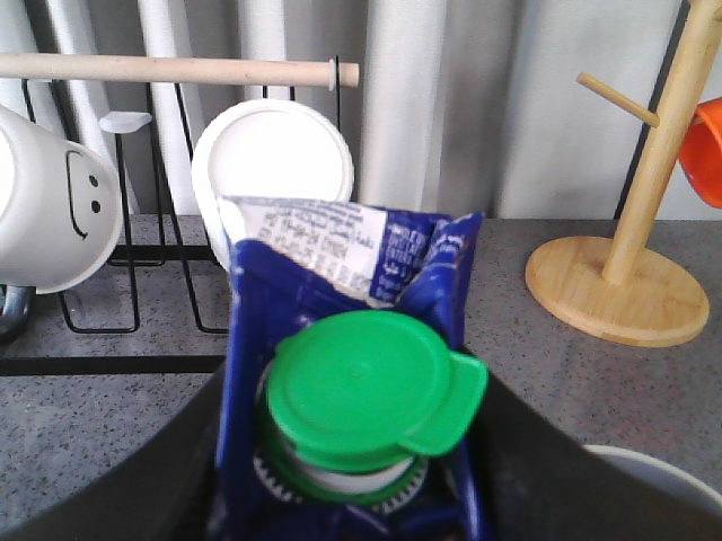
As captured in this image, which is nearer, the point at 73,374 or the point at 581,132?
the point at 73,374

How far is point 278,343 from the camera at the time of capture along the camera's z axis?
0.090 m

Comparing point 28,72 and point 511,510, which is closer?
point 511,510

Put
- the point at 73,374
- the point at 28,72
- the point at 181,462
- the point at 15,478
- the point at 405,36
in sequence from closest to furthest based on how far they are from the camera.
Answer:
the point at 181,462 < the point at 15,478 < the point at 28,72 < the point at 73,374 < the point at 405,36

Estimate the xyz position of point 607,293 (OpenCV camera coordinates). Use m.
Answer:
(0.182, 0.036, 0.413)

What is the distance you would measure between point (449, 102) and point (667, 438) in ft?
0.967

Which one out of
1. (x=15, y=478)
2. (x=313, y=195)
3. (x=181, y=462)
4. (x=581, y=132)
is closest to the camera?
(x=181, y=462)

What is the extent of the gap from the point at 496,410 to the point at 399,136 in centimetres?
40.1

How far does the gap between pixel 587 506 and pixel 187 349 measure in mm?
332

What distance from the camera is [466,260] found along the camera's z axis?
9.7 cm

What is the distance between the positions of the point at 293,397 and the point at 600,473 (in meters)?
0.042

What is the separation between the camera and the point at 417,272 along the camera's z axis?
99 millimetres

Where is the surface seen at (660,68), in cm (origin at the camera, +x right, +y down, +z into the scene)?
(23.7, -14.1, 44.4)

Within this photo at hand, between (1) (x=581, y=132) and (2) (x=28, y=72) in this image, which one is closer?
(2) (x=28, y=72)

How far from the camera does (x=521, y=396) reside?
0.344 m

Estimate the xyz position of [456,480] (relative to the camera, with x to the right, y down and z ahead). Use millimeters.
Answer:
(15, 37, 87)

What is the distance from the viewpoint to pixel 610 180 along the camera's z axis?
1.678 feet

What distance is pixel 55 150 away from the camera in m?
0.273

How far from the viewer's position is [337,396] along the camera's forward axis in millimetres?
80

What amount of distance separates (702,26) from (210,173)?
300 mm

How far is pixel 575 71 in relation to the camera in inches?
18.13

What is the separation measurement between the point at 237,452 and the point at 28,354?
0.341 meters

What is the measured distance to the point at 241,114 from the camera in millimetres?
265
